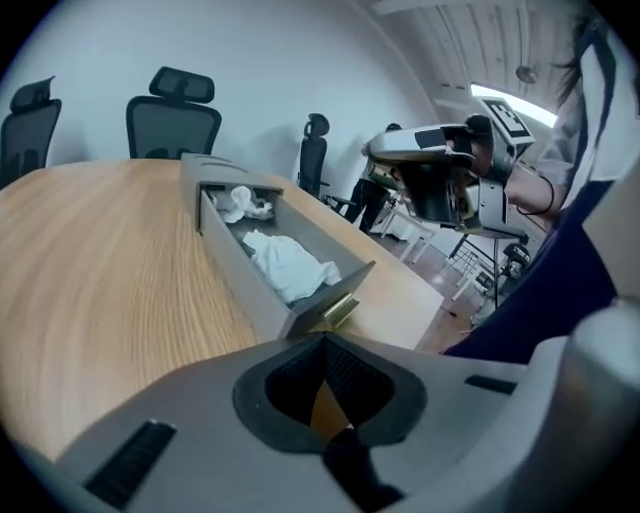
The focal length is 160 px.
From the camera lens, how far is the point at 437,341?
4.340 feet

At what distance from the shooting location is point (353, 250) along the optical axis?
303 millimetres

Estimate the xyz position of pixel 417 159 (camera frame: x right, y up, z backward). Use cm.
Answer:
(9.6, 9.6, -12.7)

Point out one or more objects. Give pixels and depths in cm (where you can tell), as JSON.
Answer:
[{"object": "brass handle", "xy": [341, 311]}, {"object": "grey drawer", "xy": [239, 268], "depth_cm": 11.1}]

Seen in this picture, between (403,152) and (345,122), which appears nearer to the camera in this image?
(403,152)

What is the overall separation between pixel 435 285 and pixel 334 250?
9.537ft

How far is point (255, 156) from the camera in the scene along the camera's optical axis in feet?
3.925

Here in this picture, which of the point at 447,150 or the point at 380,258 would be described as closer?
the point at 447,150

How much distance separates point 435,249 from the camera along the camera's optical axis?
417.8cm

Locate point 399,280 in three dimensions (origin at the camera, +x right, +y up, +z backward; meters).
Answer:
(0.147, -0.045, -0.275)

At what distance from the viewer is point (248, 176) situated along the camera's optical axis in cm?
22.1

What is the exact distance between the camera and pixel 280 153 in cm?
130.6

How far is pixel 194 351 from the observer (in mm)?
80

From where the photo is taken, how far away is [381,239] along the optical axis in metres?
3.200

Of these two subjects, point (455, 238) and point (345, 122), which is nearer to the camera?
point (345, 122)

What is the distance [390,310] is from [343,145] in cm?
194.6

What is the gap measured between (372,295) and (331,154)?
1.823 m

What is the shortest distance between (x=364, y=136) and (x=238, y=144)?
4.815ft
